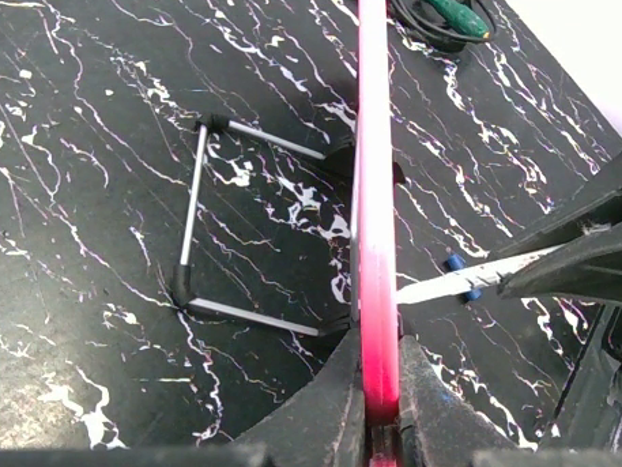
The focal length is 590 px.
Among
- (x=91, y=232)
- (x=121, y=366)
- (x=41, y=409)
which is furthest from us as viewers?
(x=91, y=232)

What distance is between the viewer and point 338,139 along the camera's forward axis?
0.507m

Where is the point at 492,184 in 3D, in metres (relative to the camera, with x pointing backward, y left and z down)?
(-0.579, -0.182, -0.050)

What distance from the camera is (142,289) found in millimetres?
371

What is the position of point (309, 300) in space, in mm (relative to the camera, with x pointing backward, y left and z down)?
(-421, 0, 48)

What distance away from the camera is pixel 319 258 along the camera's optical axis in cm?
44.2

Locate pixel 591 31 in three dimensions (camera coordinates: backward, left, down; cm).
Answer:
(-75.1, -37.1, -26.8)

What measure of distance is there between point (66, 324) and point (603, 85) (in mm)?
733

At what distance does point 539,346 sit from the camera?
50.5cm

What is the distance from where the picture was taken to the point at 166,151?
425 mm

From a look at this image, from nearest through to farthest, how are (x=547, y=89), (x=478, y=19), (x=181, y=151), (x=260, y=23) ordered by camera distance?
1. (x=181, y=151)
2. (x=260, y=23)
3. (x=478, y=19)
4. (x=547, y=89)

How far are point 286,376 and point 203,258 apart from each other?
0.311ft

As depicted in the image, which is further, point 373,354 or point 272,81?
point 272,81

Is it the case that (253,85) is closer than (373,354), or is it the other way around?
(373,354)

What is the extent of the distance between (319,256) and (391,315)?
1.138 feet

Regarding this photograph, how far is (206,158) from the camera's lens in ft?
1.432

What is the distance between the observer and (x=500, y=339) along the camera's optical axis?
486 millimetres

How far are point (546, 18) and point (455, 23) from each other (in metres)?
0.216

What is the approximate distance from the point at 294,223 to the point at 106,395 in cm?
17.8

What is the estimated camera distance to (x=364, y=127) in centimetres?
10.7

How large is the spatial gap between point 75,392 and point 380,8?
28.0cm

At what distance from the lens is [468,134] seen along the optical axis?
1.964 ft

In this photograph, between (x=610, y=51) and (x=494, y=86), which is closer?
(x=494, y=86)
